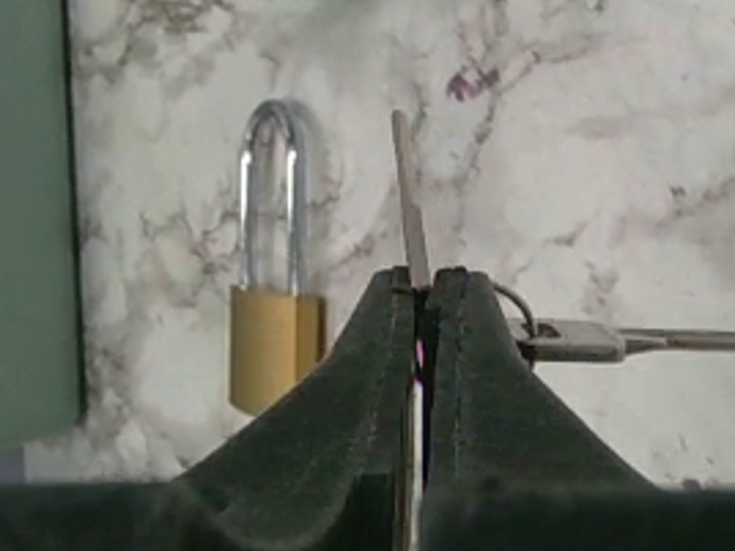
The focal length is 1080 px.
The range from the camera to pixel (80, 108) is 624mm.
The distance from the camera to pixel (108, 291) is 587mm.
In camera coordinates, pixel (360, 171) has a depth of 361mm.
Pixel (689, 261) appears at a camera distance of 239mm.
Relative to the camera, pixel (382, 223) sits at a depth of 352mm.
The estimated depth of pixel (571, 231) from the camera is 273mm.
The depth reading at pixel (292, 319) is 380mm.
